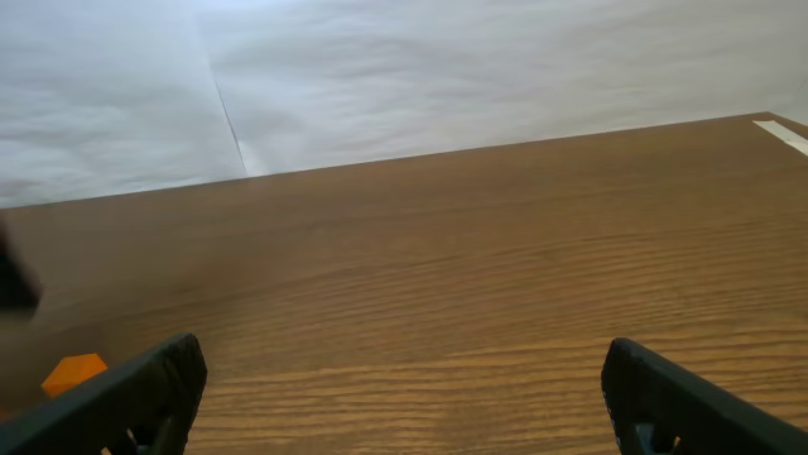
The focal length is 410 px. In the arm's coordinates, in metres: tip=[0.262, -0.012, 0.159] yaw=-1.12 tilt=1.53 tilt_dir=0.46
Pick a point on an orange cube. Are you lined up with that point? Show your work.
Orange cube: pixel (76, 372)
Where the gripper would land if it went straight down: below the picture
Offset right in the picture ≈ -0.263 m
Offset up in the picture ≈ 0.134 m
Picture right, in the arm's axes = (cos(yaw), sin(yaw)) = (cos(-1.12), sin(-1.12)) = (0.436, -0.900)
Picture up, in the arm's axes = (-sin(yaw), cos(yaw)) = (0.900, 0.436)
Move = offset right × picture right + offset up × picture up = -0.263 × (0.436, -0.900) + 0.134 × (0.900, 0.436) = (0.006, 0.295) m
Target = tip + move = (0.262, -0.012) + (0.006, 0.295) = (0.268, 0.283) m
Distance to move = √(0.006² + 0.295²) = 0.295 m
Lined up (within 0.02 m)? 0.295 ≥ 0.02, so no
